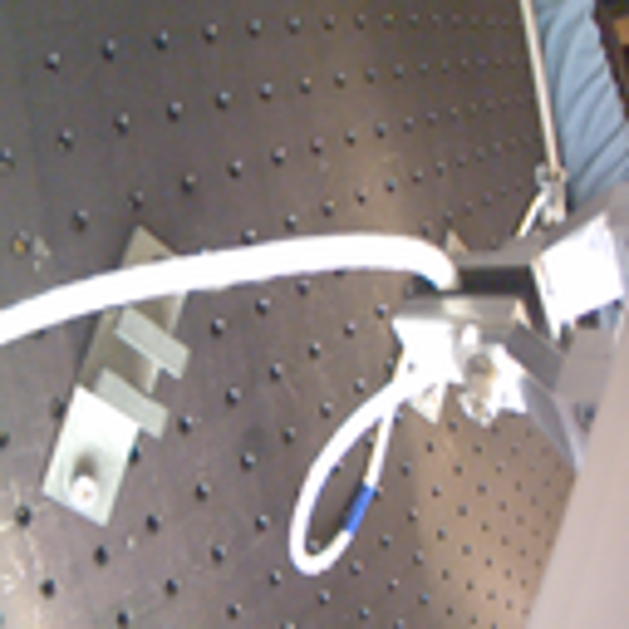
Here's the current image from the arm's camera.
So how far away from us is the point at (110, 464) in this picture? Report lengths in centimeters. 21.3 cm from the camera.
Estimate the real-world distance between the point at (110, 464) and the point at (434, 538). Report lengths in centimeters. Around 23.4 cm, point to point.
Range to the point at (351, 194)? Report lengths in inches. Around 12.0 in.
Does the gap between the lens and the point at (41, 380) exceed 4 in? Yes
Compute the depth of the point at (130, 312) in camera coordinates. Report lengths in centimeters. 19.4 cm, roughly.
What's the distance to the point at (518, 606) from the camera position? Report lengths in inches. Approximately 17.0 in.
